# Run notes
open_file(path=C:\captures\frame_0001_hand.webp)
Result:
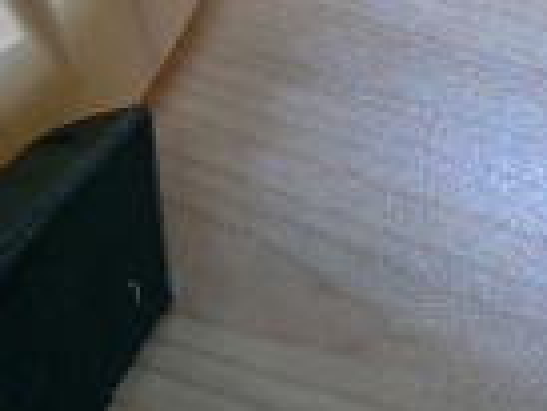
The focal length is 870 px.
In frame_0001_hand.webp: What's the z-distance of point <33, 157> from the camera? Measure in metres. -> 0.082m.
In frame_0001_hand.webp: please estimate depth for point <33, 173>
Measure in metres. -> 0.078m.
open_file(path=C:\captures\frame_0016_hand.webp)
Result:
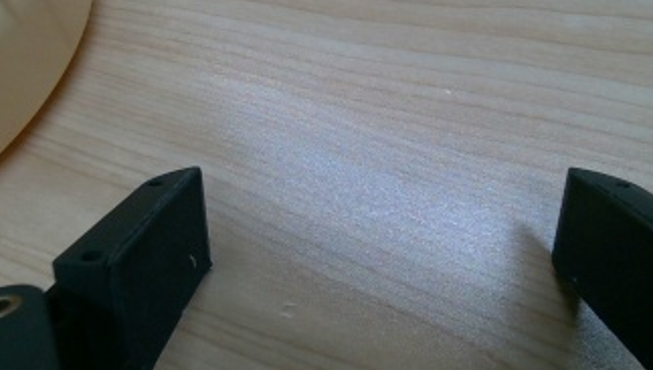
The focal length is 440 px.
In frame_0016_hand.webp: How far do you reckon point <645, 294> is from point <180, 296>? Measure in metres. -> 0.076m.
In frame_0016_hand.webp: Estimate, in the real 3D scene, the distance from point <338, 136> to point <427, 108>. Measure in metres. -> 0.026m.
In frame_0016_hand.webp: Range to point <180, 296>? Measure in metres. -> 0.077m.
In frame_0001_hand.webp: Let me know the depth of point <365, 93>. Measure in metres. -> 0.112m.
